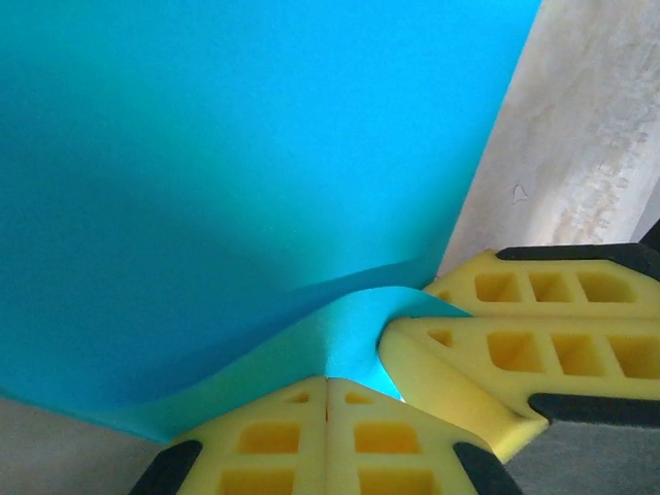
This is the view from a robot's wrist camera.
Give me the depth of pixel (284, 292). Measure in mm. 74
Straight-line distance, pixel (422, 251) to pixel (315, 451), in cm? 5.9
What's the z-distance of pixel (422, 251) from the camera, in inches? 4.1
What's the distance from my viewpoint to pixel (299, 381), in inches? 3.5
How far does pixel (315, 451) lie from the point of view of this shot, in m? 0.062
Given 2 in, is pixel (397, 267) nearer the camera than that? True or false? False
